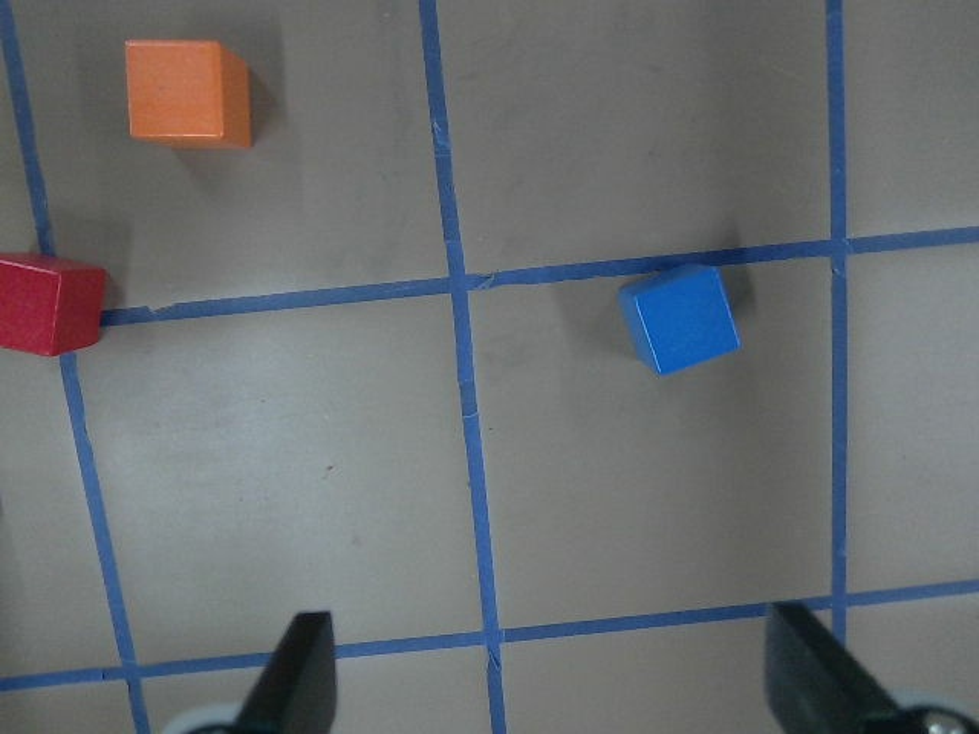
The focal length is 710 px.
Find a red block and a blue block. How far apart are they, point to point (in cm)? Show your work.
Red block: pixel (49, 294), depth ≈ 38.5 cm
Blue block: pixel (678, 309), depth ≈ 39.4 cm
Gap in the image plane ≈ 34.3 cm
Depth gap = 39.4 - 38.5 = 0.9 cm
Total distance = √(gap in the image plane² + depth gap²) = √(34.3² + 0.9²) = 34.3 cm
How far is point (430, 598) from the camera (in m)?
0.47
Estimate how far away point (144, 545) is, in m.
0.46
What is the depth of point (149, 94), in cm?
36.9
